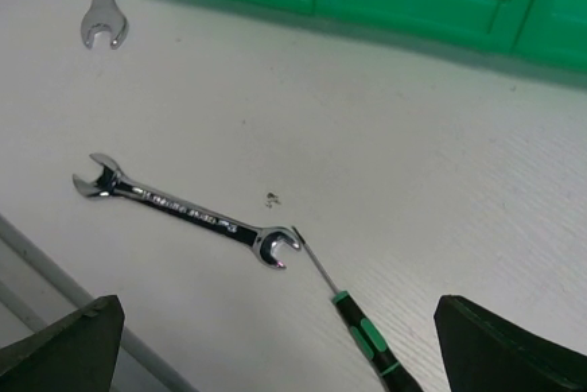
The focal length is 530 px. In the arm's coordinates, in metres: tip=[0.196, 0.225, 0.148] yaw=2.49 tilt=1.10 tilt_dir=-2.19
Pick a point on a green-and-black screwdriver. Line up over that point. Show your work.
Green-and-black screwdriver: at (387, 368)
Going straight down, the gripper lands at: (300, 337)
Error right in the image ≈ 0.047 m
Error up in the image ≈ -0.017 m
Image right, in the arm's axes = (cos(yaw), sin(yaw)) = (cos(2.49), sin(2.49)) = (-0.795, 0.606)
Image up, in the arm's axes = (-sin(yaw), cos(yaw)) = (-0.606, -0.795)
Move = error right × image right + error up × image up = 0.047 × (-0.795, 0.606) + (-0.017) × (-0.606, -0.795) = (-0.027, 0.042) m
New position = tip + move = (0.196, 0.225) + (-0.027, 0.042) = (0.169, 0.267) m
Distance to move = √((-0.027)² + 0.042²) = 0.050 m
Lined up already (within 0.02 m)? 0.050 ≥ 0.02, so no
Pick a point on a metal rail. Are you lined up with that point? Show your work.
Metal rail: at (8, 249)
Going straight down, the gripper lands at: (300, 337)
Error right in the image ≈ -0.182 m
Error up in the image ≈ 0.056 m
Image right, in the arm's axes = (cos(yaw), sin(yaw)) = (cos(2.49), sin(2.49)) = (-0.795, 0.606)
Image up, in the arm's axes = (-sin(yaw), cos(yaw)) = (-0.606, -0.795)
Move = error right × image right + error up × image up = -0.182 × (-0.795, 0.606) + 0.056 × (-0.606, -0.795) = (0.111, -0.155) m
New position = tip + move = (0.196, 0.225) + (0.111, -0.155) = (0.307, 0.070) m
Distance to move = √(0.111² + (-0.155)²) = 0.191 m
Lined up (within 0.02 m)? 0.191 ≥ 0.02, so no
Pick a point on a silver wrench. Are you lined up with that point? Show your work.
Silver wrench: at (182, 212)
Going straight down, the gripper lands at: (300, 337)
Error right in the image ≈ -0.070 m
Error up in the image ≈ 0.076 m
Image right, in the arm's axes = (cos(yaw), sin(yaw)) = (cos(2.49), sin(2.49)) = (-0.795, 0.606)
Image up, in the arm's axes = (-sin(yaw), cos(yaw)) = (-0.606, -0.795)
Move = error right × image right + error up × image up = -0.070 × (-0.795, 0.606) + 0.076 × (-0.606, -0.795) = (0.010, -0.103) m
New position = tip + move = (0.196, 0.225) + (0.010, -0.103) = (0.206, 0.122) m
Distance to move = √(0.010² + (-0.103)²) = 0.103 m
Lined up (within 0.02 m)? 0.103 ≥ 0.02, so no
